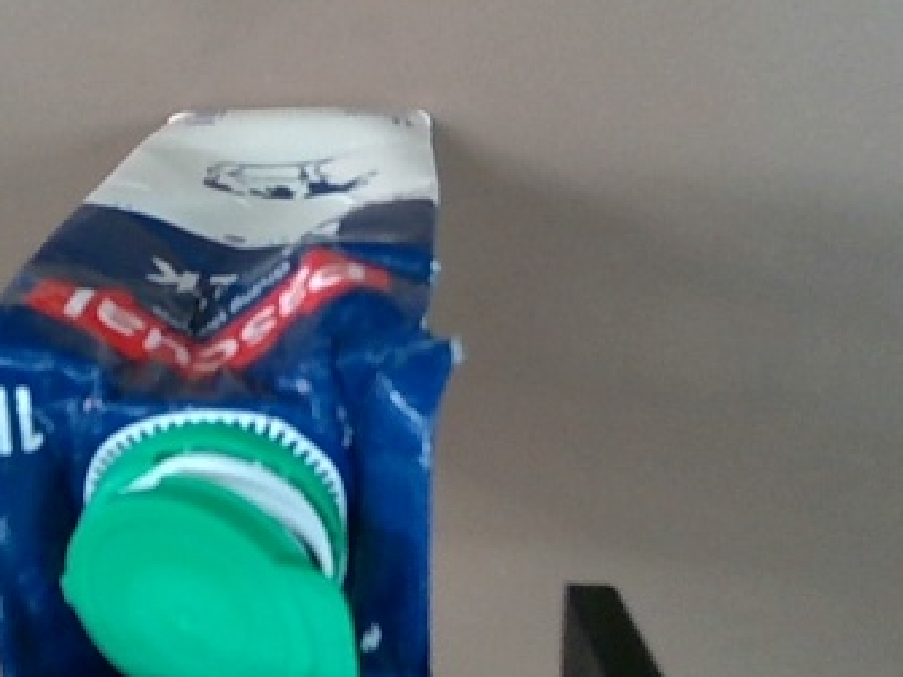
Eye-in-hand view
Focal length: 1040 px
Prompt: Tell me the horizontal and vertical moves to align the end effector with the carton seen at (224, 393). Use centimeters. Round it. Format: JSON Count right and down as positive.
Response: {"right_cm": 0, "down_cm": -4}

